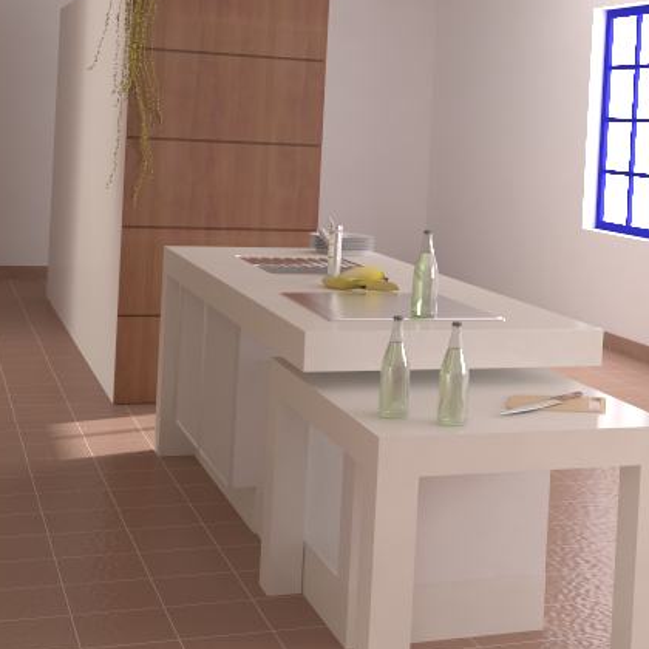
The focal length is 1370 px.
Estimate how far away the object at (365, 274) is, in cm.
429.3
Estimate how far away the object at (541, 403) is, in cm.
335.5
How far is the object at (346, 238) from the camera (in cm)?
543.5
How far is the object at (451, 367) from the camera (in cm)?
311.5
